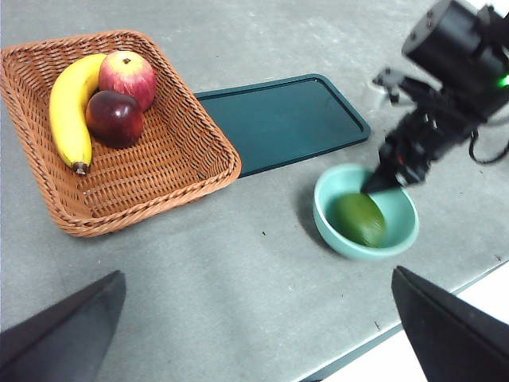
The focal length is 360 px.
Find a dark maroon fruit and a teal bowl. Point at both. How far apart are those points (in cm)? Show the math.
Dark maroon fruit: pixel (113, 114), depth ≈ 40.4 cm
Teal bowl: pixel (402, 232), depth ≈ 43.4 cm
Offset in the image plane ≈ 36.0 cm
Depth offset = 43.4 - 40.4 = 3.0 cm
Total distance = sqrt(offset in the image plane^2 + depth offset^2) = sqrt(36.0^2 + 3.0^2) = 36.1 cm
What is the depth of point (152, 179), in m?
0.428
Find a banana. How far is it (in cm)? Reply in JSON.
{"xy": [68, 107], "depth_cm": 41.2}
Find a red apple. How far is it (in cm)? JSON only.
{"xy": [128, 73], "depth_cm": 43.1}
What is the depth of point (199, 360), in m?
0.333
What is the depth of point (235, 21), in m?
0.691
